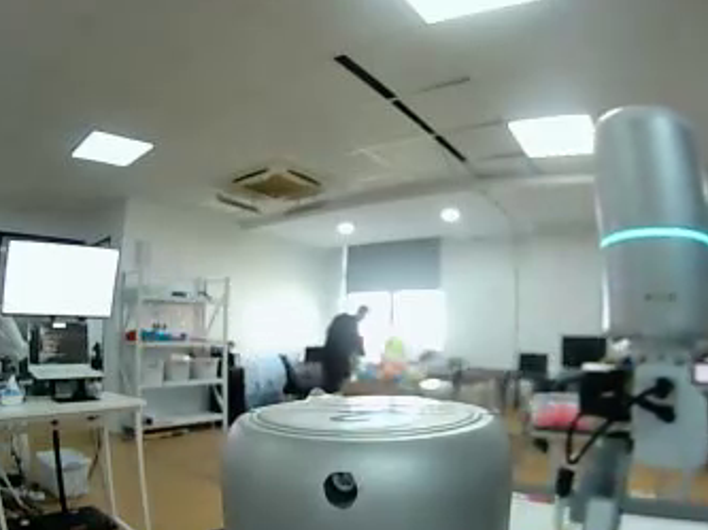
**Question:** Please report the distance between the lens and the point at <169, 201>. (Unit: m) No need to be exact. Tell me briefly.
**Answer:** From where the picture was taken, the point at <169, 201> is about 4.92 m away.

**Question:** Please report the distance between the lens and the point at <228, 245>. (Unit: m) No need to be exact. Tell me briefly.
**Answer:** From where the picture was taken, the point at <228, 245> is about 5.52 m away.

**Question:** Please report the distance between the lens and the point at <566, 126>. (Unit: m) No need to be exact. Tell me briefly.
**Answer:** From where the picture was taken, the point at <566, 126> is about 2.88 m away.

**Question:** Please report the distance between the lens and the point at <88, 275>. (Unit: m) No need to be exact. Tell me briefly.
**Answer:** From where the picture was taken, the point at <88, 275> is about 2.00 m away.

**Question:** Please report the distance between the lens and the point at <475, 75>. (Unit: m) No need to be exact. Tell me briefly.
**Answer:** From where the picture was taken, the point at <475, 75> is about 2.55 m away.

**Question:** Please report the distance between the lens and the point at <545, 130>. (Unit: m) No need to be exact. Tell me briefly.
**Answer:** From where the picture was taken, the point at <545, 130> is about 3.01 m away.

